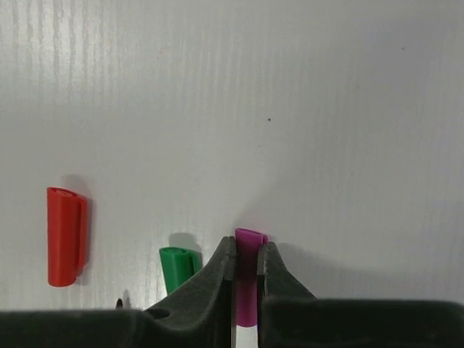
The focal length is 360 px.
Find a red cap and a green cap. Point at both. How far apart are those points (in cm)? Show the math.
Red cap: pixel (66, 206), depth ≈ 14.6 cm
Green cap: pixel (180, 262), depth ≈ 14.9 cm
Gap in the image plane ≈ 5.2 cm
Depth gap = 14.9 - 14.6 = 0.3 cm
Distance = √(gap in the image plane² + depth gap²) = √(5.2² + 0.3²) = 5.2 cm
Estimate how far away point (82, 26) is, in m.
0.141
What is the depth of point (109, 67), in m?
0.144
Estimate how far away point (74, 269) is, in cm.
15.4
